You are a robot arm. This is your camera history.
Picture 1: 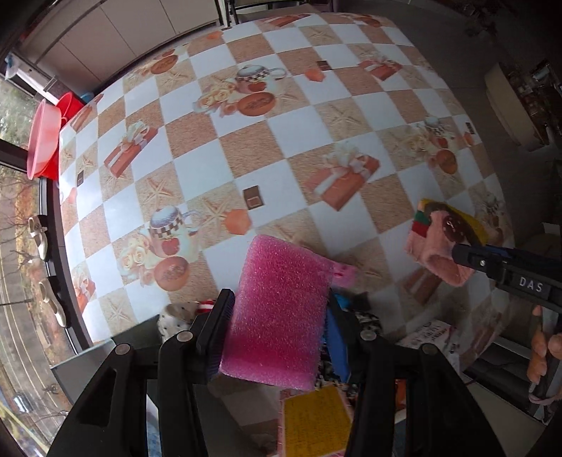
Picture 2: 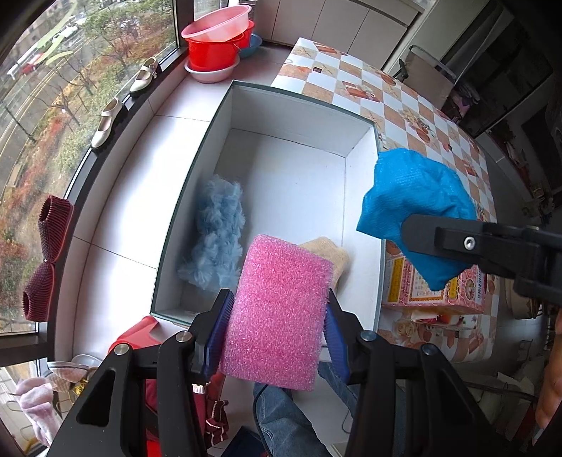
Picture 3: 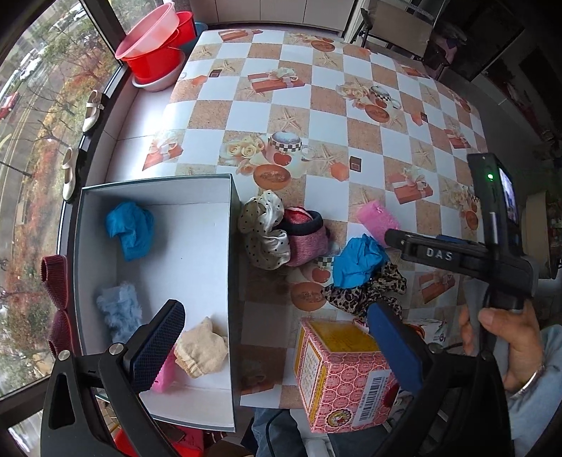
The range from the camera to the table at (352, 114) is 334 millimeters.
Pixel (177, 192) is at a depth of 239 millimeters.
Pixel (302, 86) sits 334 millimeters from the camera.
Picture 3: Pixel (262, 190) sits 303 millimeters from the camera.
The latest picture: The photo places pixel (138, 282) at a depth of 264 millimeters.
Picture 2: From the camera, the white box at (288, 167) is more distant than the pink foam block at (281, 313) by 228 millimeters.
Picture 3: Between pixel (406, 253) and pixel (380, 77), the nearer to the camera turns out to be pixel (406, 253).
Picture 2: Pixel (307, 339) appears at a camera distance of 86 millimeters.
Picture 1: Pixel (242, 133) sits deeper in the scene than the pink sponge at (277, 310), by 164 millimeters.
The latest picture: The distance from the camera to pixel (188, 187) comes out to 225 millimeters.
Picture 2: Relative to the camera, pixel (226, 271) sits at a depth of 224 millimeters.
